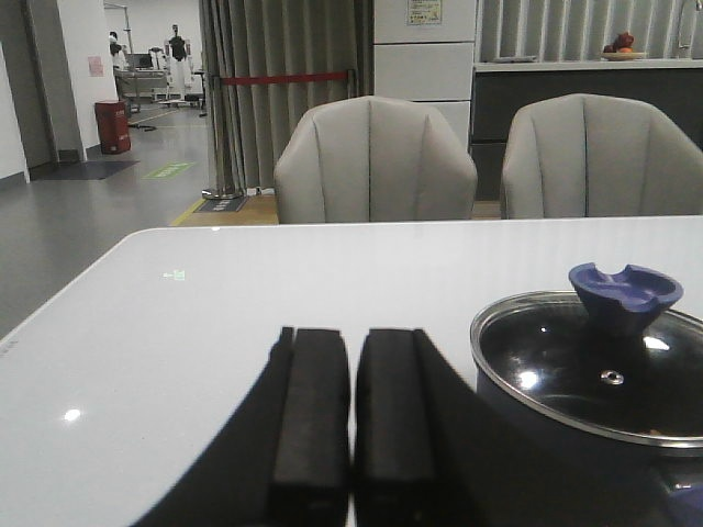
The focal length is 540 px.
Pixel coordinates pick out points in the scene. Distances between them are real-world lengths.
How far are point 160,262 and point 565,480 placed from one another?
2.418 ft

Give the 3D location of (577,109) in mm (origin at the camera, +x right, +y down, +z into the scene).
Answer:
(554, -320, 1337)

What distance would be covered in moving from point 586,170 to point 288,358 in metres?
1.384

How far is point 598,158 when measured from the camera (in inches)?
52.20

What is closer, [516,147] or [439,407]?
[439,407]

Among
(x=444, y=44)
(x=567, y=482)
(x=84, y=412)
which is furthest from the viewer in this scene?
(x=444, y=44)

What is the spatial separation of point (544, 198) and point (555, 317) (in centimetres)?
97.8

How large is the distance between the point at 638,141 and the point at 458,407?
1405mm

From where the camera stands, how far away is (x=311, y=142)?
131.1 centimetres

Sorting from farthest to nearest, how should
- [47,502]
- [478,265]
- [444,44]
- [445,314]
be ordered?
[444,44]
[478,265]
[445,314]
[47,502]

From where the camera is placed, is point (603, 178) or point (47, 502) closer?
point (47, 502)

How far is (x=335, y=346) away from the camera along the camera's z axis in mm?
106

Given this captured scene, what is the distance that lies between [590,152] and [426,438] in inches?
54.89

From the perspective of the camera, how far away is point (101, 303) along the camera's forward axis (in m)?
0.625

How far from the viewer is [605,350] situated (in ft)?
1.096

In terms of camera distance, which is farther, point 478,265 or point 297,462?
point 478,265

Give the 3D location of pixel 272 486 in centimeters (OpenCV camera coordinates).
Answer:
(-1.1, 3.3, 7.3)

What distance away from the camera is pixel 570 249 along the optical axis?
77.3cm

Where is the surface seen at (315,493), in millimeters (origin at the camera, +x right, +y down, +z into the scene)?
(-5, 35, 74)

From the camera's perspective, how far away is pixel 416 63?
3067mm

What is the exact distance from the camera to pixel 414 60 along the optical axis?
306.4cm

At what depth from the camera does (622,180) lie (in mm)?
1310
